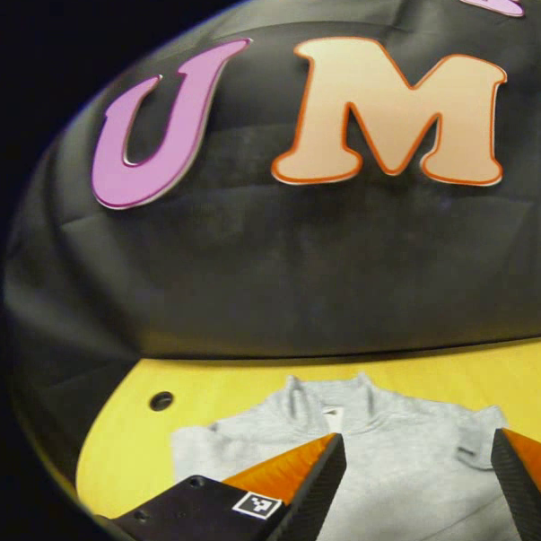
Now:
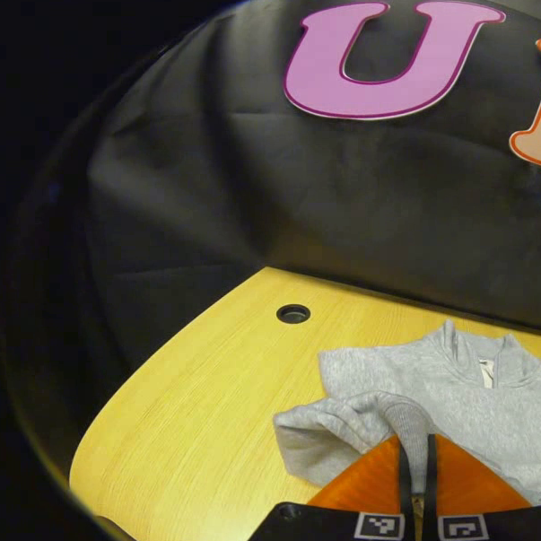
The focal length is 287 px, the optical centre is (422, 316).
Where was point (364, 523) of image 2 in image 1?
on the gripper
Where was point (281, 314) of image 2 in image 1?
[153, 403]
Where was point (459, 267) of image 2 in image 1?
[284, 317]
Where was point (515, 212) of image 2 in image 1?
[311, 241]
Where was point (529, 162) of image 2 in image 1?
[305, 184]
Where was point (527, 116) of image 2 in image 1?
[292, 134]
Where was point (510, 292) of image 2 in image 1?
[349, 325]
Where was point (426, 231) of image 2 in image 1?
[237, 291]
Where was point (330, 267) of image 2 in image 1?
[182, 348]
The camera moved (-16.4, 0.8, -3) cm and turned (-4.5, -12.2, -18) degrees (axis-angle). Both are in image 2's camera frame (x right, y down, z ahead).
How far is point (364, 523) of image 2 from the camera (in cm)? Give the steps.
Match in image 1: it moves with the camera, so can't triangulate
Depth ~ 6.1 cm
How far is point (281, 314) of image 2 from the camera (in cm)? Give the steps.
Match in image 1: (153, 403)
Lens distortion: too large to triangulate
Depth ~ 39.7 cm
